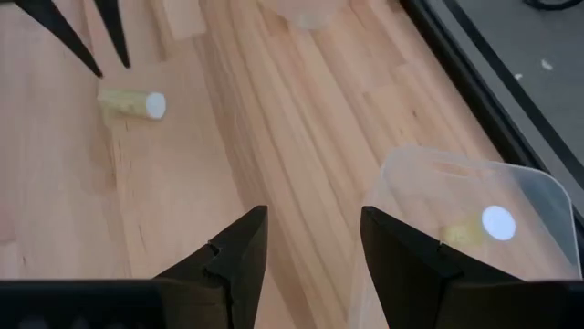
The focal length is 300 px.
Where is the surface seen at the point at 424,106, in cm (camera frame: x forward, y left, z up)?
(33.5, -15.1, 6.7)

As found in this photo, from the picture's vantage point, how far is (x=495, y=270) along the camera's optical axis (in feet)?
0.20

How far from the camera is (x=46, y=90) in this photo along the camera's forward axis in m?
0.33

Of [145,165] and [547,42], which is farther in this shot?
[547,42]

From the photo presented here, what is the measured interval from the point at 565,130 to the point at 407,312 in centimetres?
162.4

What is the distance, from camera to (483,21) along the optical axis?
144.3 cm

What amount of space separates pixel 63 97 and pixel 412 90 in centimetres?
39.2

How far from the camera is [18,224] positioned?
272mm

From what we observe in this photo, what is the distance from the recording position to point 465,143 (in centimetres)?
32.0

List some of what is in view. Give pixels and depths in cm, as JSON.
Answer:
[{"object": "pale bottle", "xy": [132, 103], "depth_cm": 32.2}]

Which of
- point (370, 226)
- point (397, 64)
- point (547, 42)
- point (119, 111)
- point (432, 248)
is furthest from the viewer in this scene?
point (547, 42)

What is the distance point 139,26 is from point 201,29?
0.08 m

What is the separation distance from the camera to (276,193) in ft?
0.96

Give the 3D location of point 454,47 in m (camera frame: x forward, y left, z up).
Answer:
(0.346, -0.193, 0.139)

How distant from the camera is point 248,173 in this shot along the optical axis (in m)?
0.30

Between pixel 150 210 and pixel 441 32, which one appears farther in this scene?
pixel 441 32

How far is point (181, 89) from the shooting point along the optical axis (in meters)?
0.33

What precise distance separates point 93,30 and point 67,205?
8.56 inches
